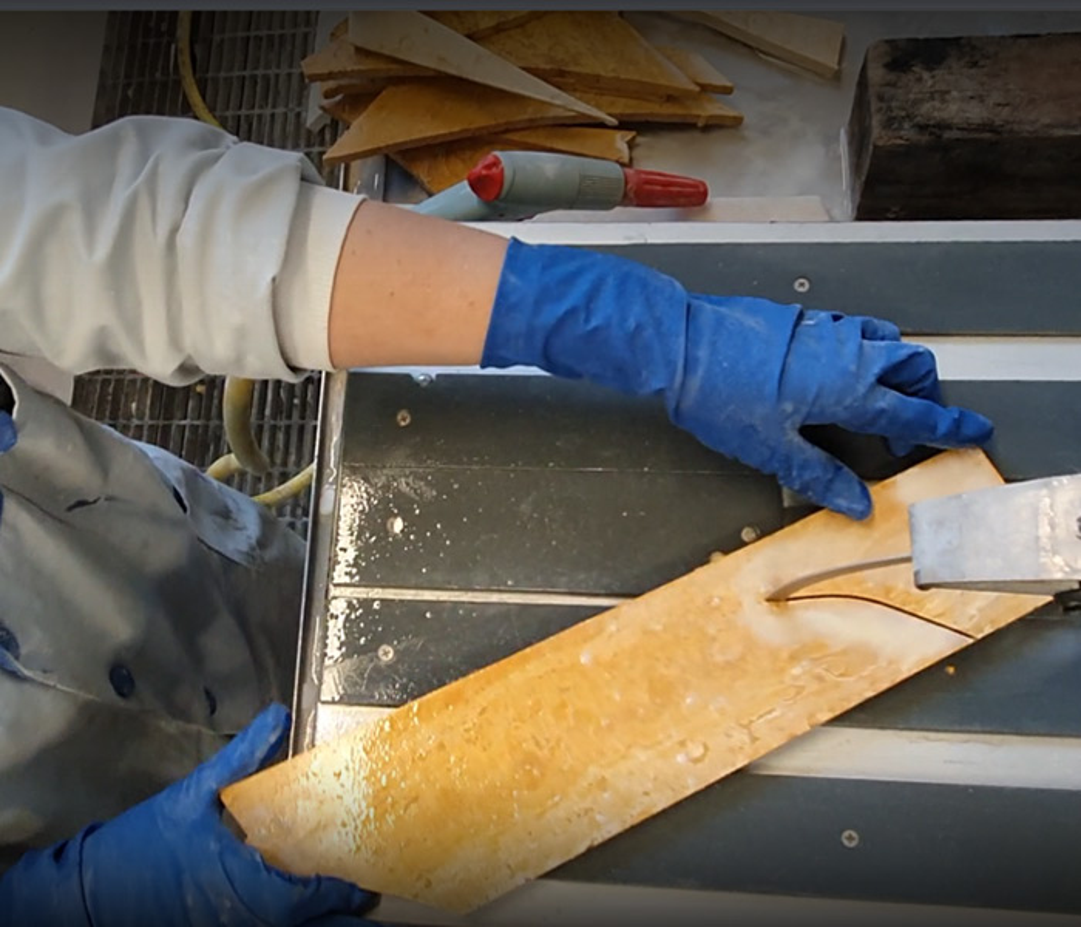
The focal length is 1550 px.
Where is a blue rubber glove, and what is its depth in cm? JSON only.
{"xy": [726, 365], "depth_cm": 88.5}
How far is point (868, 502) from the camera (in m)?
0.888
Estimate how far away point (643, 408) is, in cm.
94.6
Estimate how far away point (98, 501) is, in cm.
95.1
